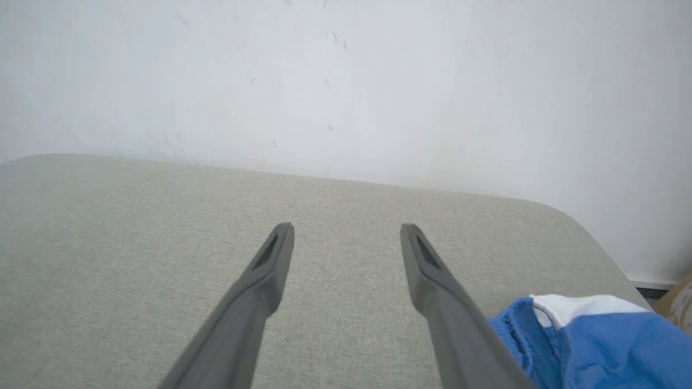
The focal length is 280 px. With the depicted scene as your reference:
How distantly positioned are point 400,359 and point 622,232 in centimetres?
71.9

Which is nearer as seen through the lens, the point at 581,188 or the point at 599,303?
the point at 599,303

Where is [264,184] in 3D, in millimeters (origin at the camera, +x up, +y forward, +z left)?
(16, 449, 132)

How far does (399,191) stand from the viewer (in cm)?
45.3

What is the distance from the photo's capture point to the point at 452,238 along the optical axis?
358 mm

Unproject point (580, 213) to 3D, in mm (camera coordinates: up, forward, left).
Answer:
(-44, 605, -526)

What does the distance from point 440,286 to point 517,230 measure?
0.382 m

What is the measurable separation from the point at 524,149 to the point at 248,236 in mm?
532

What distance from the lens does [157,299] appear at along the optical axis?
0.259 metres

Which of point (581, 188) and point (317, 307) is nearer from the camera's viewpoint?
point (317, 307)

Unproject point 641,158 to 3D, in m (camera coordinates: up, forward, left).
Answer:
(0.070, 0.513, -0.578)

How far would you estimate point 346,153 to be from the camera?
23.78 inches

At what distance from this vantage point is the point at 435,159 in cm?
58.1

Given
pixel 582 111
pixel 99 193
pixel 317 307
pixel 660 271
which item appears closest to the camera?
pixel 317 307

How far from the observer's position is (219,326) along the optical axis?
0.211 feet

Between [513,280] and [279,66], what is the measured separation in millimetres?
503

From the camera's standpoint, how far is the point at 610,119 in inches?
18.96

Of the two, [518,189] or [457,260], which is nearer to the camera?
[457,260]

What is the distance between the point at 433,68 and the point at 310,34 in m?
0.221

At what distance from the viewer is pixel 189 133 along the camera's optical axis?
0.630 meters

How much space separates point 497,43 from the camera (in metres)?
0.443

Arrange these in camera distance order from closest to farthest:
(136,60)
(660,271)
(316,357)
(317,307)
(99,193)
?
(316,357), (317,307), (99,193), (136,60), (660,271)

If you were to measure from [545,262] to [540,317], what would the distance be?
0.156 meters
